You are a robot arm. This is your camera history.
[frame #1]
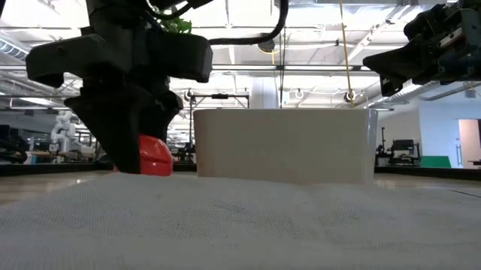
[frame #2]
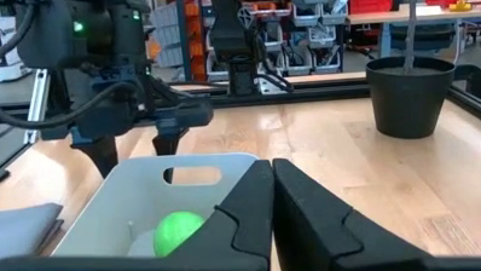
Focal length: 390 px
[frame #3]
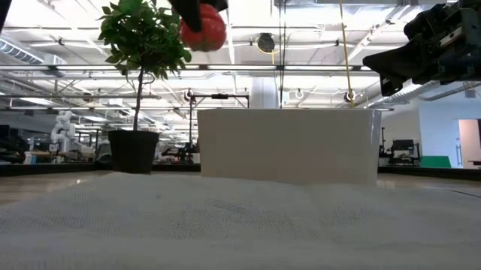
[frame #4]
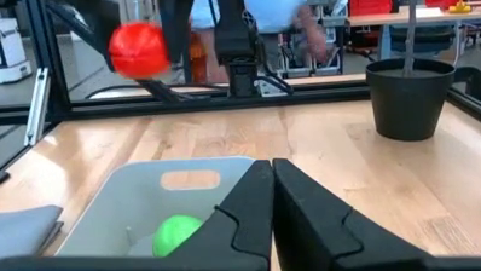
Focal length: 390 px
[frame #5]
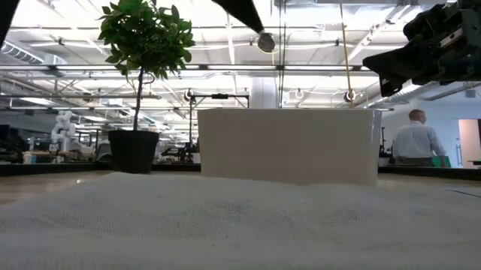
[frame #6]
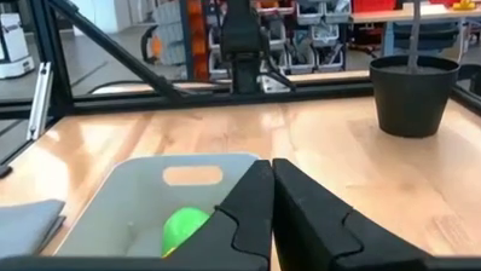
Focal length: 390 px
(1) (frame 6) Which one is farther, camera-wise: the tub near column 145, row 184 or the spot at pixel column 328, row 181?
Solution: The spot at pixel column 328, row 181
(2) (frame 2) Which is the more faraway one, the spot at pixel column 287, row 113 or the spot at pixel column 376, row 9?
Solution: The spot at pixel column 376, row 9
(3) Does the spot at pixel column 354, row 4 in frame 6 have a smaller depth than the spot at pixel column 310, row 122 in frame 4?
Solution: No
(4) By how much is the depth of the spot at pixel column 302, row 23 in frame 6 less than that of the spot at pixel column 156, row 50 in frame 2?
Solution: 75.7cm
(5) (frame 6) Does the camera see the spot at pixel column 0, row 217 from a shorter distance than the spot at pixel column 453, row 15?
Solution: Yes
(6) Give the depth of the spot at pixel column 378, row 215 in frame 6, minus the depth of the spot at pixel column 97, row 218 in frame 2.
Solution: 8.1cm
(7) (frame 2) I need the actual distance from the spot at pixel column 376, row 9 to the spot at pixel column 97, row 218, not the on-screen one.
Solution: 241.2cm
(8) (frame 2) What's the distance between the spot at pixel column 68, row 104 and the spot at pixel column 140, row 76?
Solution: 41.7cm
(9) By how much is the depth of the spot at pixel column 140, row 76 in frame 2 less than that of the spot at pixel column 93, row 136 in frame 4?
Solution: 27.6cm
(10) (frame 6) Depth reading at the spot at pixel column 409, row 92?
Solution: 52.4cm
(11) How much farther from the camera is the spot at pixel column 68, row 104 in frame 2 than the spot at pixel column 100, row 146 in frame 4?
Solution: 11.9cm
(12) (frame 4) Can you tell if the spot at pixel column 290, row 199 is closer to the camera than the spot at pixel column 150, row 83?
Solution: Yes
